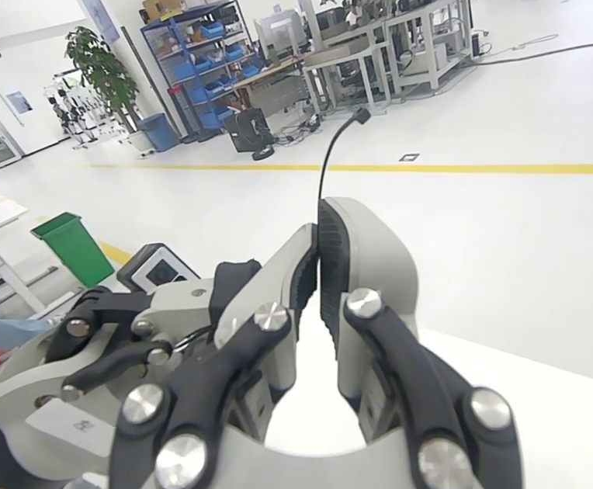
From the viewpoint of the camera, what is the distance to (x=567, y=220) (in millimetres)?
1396

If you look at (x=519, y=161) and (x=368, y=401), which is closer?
(x=368, y=401)

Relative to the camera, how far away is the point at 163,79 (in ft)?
14.375

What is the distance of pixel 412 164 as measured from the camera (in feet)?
7.480

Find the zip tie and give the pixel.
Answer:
[325, 162]

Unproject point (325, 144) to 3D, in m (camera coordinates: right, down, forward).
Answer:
(0.280, -0.935, 3.150)

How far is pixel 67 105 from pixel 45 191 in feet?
6.783

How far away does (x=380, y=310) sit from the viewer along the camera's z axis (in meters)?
0.082

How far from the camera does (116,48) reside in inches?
168.70

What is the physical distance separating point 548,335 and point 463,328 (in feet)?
0.805

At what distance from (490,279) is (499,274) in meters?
0.043

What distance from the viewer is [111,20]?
3990mm

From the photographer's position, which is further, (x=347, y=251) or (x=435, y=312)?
(x=435, y=312)

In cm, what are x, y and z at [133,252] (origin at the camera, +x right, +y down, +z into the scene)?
(-120.7, 4.7, 267.6)

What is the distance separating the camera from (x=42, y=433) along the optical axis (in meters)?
0.170

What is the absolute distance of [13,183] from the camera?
5468mm

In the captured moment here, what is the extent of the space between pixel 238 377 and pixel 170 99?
16.752ft

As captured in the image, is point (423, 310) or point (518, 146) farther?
point (518, 146)
